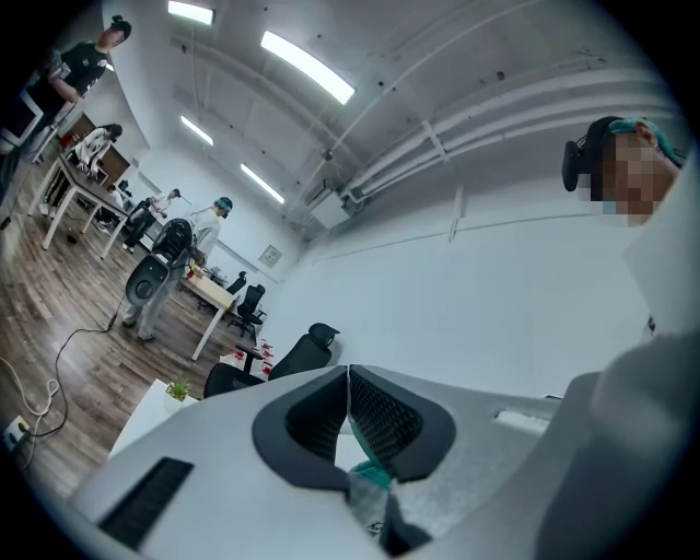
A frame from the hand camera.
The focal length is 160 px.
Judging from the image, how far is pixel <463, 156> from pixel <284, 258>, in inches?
It's about 180 inches.
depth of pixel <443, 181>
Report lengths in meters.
Depth: 1.60 meters.
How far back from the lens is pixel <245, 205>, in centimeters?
It's 388 centimeters away.
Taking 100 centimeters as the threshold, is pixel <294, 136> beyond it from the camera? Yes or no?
yes
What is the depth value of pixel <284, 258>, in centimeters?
Depth: 461 centimeters.
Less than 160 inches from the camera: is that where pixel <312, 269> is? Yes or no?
yes
